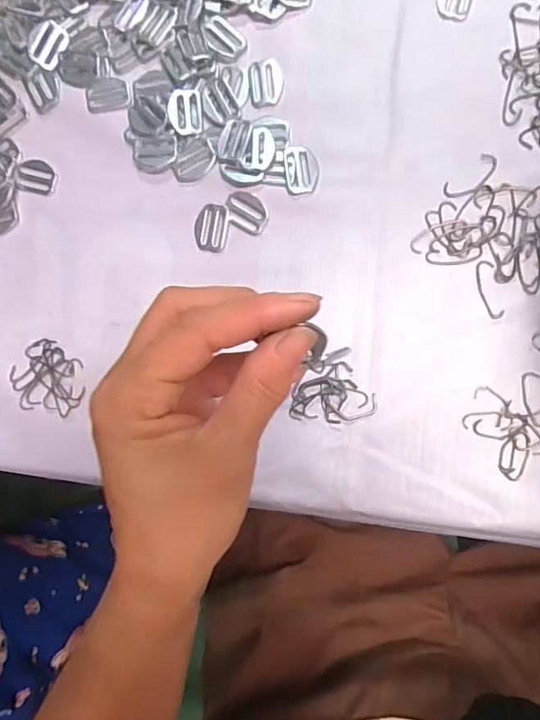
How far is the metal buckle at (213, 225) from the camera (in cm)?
35.6
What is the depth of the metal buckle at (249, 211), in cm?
35.3
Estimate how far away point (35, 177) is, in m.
0.372
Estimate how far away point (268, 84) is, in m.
0.357
